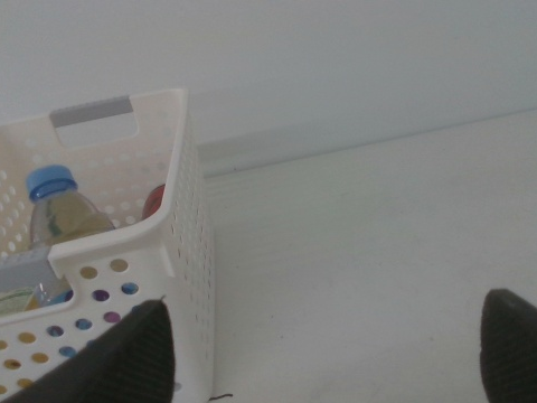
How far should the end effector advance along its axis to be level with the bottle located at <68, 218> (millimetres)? The bottle located at <68, 218> is 236 mm ahead.
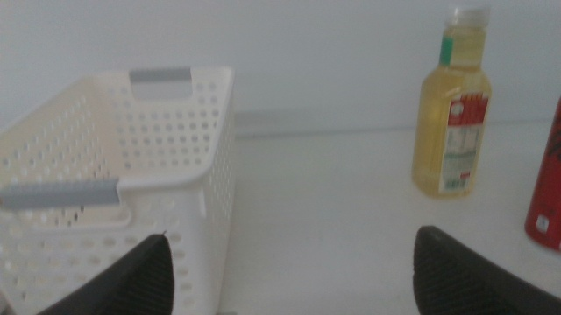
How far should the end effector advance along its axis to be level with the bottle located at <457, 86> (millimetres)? The bottle located at <457, 86> is 296 mm ahead.
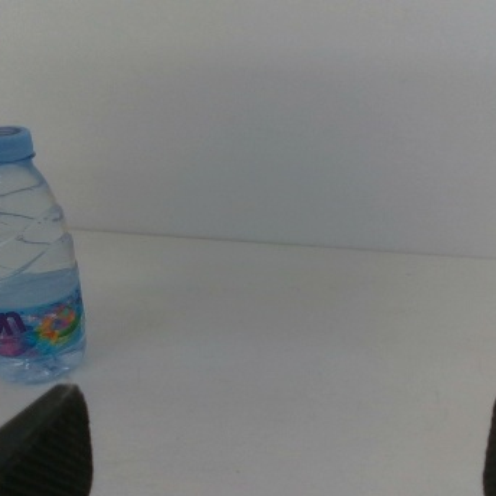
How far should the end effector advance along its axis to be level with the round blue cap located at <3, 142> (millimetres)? The round blue cap located at <3, 142> is 280 mm ahead.
